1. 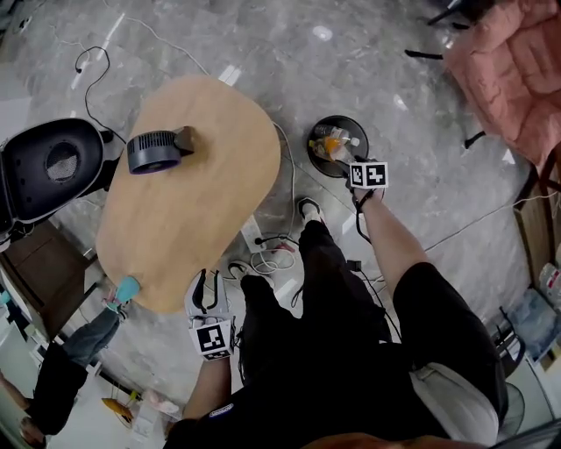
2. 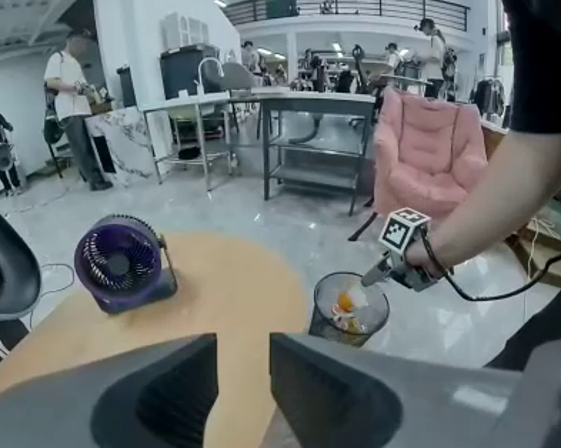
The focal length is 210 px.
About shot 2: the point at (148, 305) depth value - 0.36 m
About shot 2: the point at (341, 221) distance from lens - 1.49 m
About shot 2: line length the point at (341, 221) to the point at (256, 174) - 1.05 m
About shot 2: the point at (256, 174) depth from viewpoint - 2.15 m
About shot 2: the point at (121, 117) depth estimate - 1.67 m
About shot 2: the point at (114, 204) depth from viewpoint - 1.62 m
